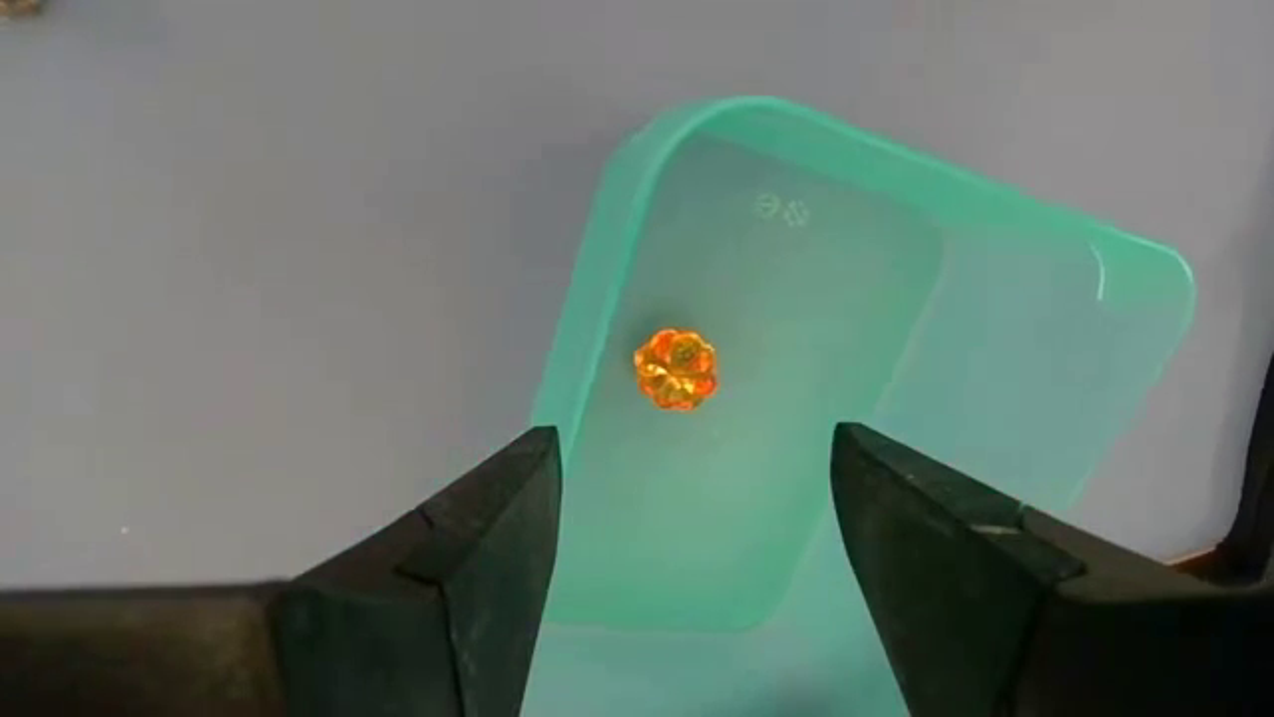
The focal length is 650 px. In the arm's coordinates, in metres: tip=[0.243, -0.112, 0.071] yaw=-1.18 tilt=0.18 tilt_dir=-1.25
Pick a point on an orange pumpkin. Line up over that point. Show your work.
Orange pumpkin: at (675, 369)
Where the gripper would land: (622, 324)
Gap right in the picture ≈ 0.013 m
Gap up in the picture ≈ -0.010 m
Picture right, in the arm's axes = (cos(yaw), sin(yaw)) = (cos(-1.18), sin(-1.18)) = (0.381, -0.925)
Picture up, in the arm's axes = (-sin(yaw), cos(yaw)) = (0.925, 0.381)
Move = gap right · picture right + gap up · picture up = 0.013 · (0.381, -0.925) + (-0.010) · (0.925, 0.381) = (-0.004, -0.016) m
New position = tip + move = (0.243, -0.112) + (-0.004, -0.016) = (0.239, -0.128) m
Distance to move = √((-0.004)² + (-0.016)²) = 0.016 m
Lined up before the move (within 0.02 m)? 0.016 < 0.02, so yes
